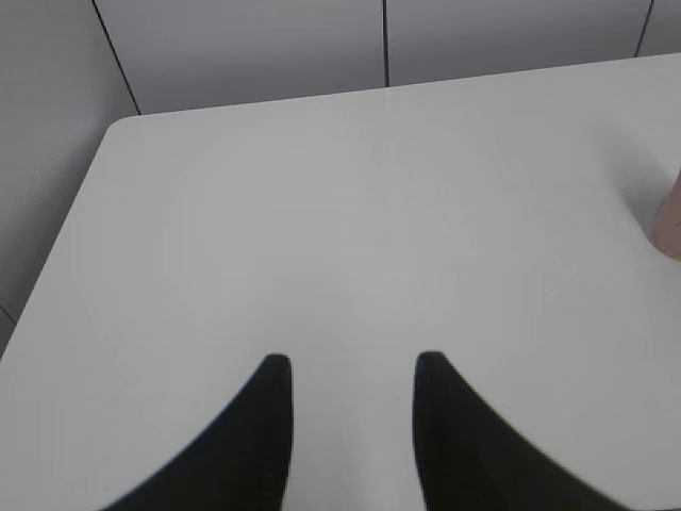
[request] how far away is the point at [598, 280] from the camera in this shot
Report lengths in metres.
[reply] 0.46 metres
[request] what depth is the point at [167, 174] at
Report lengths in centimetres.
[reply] 59 centimetres
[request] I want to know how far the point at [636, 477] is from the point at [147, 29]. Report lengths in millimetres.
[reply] 697 millimetres
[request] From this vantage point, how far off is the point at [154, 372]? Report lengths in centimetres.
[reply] 41 centimetres
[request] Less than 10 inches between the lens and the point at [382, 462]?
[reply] no
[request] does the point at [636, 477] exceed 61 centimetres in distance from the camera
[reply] no
